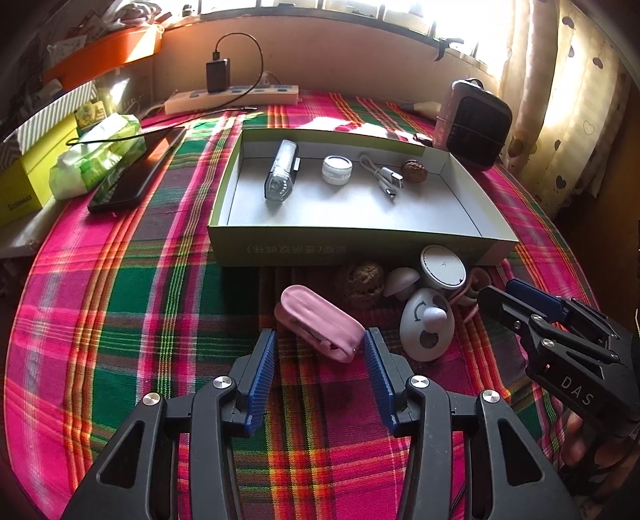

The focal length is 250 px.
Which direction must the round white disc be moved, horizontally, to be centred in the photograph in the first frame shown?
left
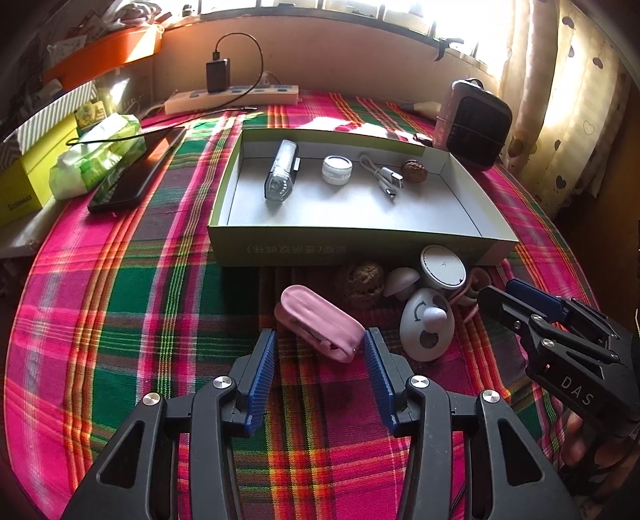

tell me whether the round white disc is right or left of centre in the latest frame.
right
